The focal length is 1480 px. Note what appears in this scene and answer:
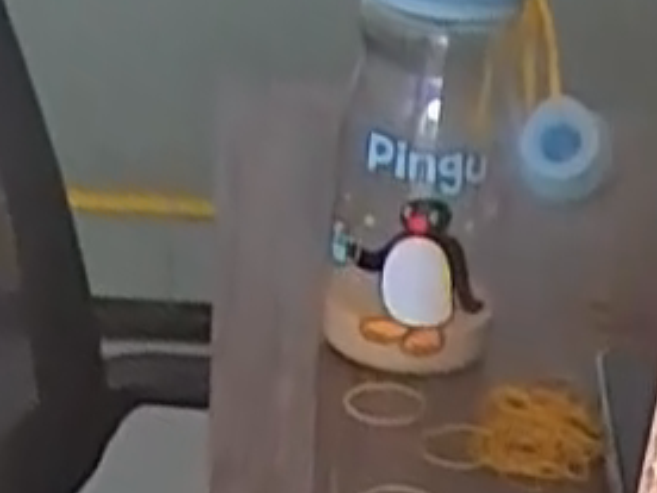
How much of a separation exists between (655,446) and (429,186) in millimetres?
358

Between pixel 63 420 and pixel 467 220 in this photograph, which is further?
pixel 63 420

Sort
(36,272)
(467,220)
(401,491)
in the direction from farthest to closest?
(36,272)
(467,220)
(401,491)

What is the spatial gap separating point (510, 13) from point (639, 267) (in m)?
0.146

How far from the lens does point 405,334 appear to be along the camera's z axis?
0.645 m

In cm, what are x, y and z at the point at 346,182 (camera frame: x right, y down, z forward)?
(0.8, -2.7, 63.9)

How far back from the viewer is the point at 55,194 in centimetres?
93.0

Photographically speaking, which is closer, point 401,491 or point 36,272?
point 401,491

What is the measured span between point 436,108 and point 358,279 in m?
0.081

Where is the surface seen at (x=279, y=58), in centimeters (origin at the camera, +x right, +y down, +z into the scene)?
(-2.4, -9.6, 77.3)

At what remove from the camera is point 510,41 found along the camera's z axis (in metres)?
0.622

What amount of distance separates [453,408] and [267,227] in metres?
0.196

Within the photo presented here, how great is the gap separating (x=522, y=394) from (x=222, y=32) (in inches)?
12.46

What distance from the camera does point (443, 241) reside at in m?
0.625

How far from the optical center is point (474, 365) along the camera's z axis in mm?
679

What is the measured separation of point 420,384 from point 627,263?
0.120m

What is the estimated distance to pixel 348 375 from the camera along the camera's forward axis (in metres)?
0.660

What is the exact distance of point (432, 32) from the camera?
594mm

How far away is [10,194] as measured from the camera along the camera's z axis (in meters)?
0.906

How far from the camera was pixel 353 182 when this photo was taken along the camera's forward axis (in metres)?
0.634

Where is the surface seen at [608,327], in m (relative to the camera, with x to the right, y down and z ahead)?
(0.140, 0.040, 0.733)

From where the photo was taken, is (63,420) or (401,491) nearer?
(401,491)

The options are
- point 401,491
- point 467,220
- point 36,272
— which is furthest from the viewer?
point 36,272
